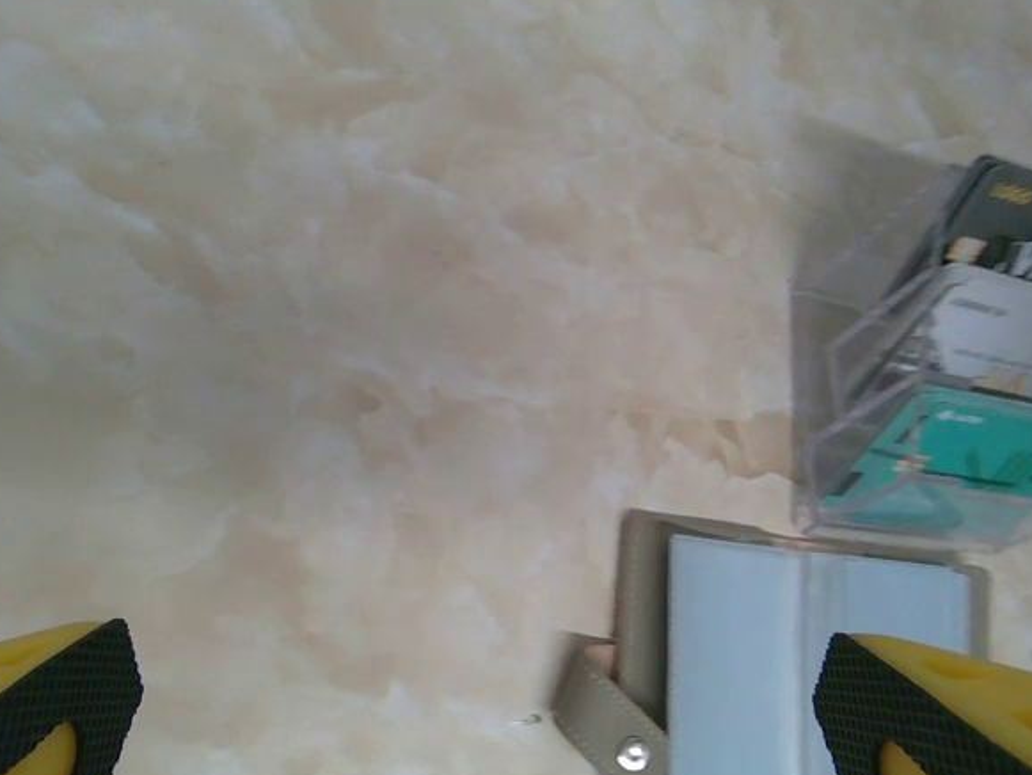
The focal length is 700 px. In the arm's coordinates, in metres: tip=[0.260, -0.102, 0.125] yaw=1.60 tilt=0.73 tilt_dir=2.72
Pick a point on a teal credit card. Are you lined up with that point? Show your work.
Teal credit card: pixel (960, 464)
Where the gripper would land if lowered straight down: (333, 602)
Gap right in the image ≈ 0.201 m
Gap up in the image ≈ 0.043 m
Image right, in the arm's axes = (cos(yaw), sin(yaw)) = (cos(1.60), sin(1.60)) = (-0.029, 1.000)
Image up, in the arm's axes = (-sin(yaw), cos(yaw)) = (-1.000, -0.029)
Move = gap right * image right + gap up * image up = 0.201 * (-0.029, 1.000) + 0.043 * (-1.000, -0.029) = (-0.049, 0.200) m
New position = tip + move = (0.260, -0.102) + (-0.049, 0.200) = (0.211, 0.098) m
Distance to move = sqrt((-0.049)^2 + 0.200^2) = 0.206 m
Lined up (within 0.02 m)? 0.206 >= 0.02, so no
